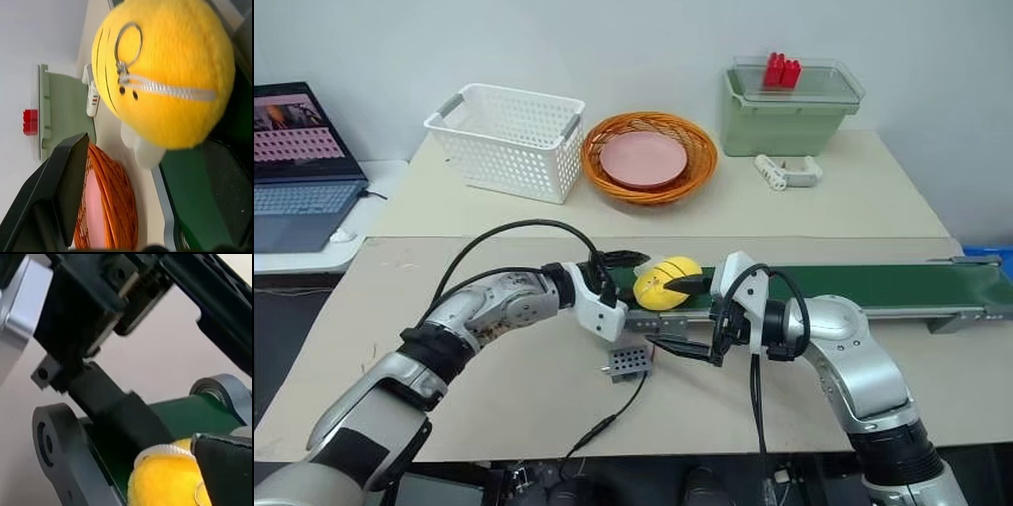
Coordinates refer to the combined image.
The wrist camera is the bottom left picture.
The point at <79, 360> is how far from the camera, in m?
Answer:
Depth: 0.21 metres.
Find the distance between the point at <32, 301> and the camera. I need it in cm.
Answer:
15 centimetres from the camera.
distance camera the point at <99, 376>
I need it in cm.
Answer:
24 centimetres, roughly.
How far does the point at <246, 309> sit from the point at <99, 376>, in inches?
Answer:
The distance is about 4 inches.
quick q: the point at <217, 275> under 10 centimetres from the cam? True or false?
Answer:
false
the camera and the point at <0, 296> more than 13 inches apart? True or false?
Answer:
false
